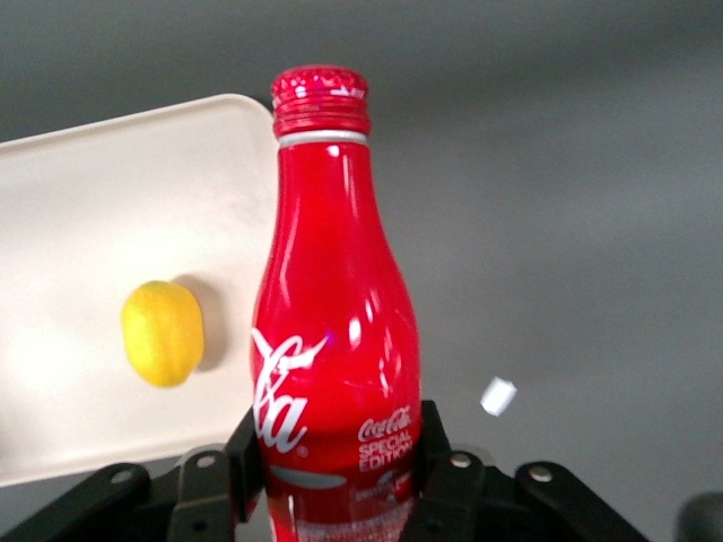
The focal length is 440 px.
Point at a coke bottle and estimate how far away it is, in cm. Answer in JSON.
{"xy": [330, 338], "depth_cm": 10.8}
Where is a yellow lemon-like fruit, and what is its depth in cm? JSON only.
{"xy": [162, 334], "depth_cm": 29.9}
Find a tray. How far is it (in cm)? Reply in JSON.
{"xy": [80, 171], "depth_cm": 31.9}
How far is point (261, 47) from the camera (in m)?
0.301
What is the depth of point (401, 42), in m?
0.300
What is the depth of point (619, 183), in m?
0.319
